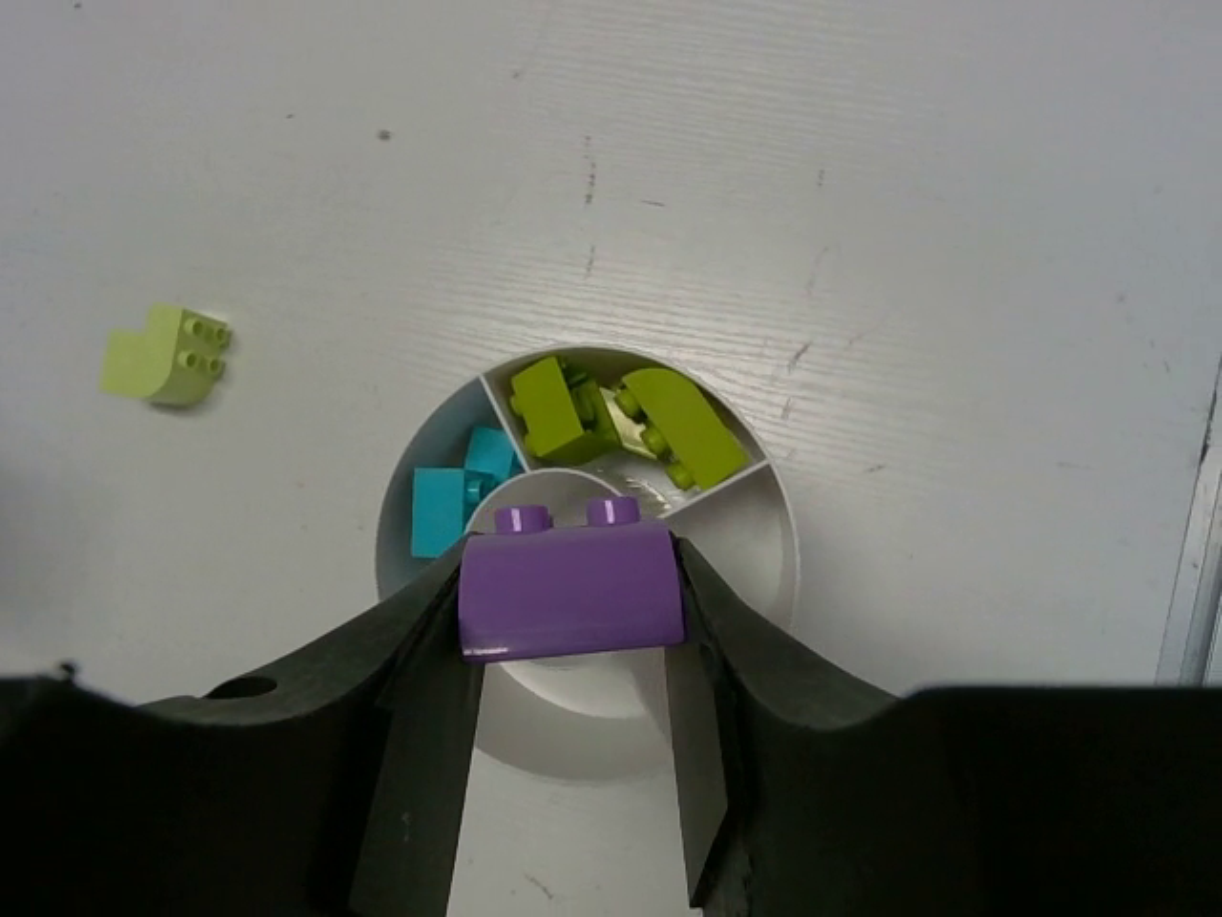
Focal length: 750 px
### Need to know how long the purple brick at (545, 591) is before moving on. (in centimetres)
3.3 cm

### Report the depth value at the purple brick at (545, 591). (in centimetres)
11.1 cm

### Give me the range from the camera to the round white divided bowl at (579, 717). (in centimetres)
31.4 cm

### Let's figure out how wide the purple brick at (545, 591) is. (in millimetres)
20 mm

